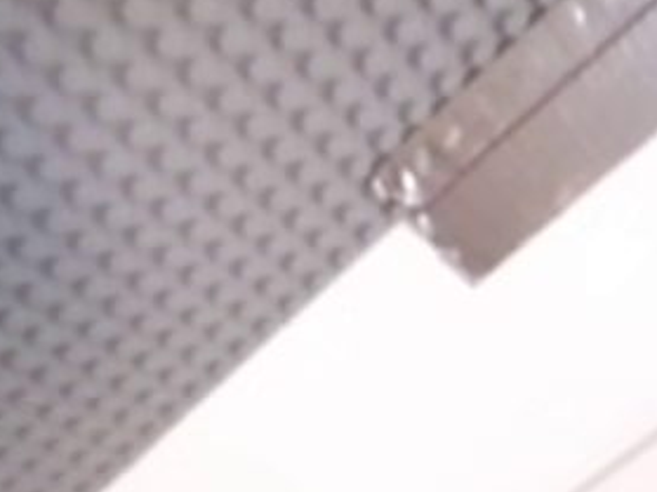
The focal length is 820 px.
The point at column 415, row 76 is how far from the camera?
approximately 16.3 cm

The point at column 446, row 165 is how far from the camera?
approximately 17.8 cm

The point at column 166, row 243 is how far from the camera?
approximately 15.8 cm

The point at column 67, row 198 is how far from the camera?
approximately 14.6 cm

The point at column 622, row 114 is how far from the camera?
approximately 19.1 cm

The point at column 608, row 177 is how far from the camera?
approximately 20.0 cm

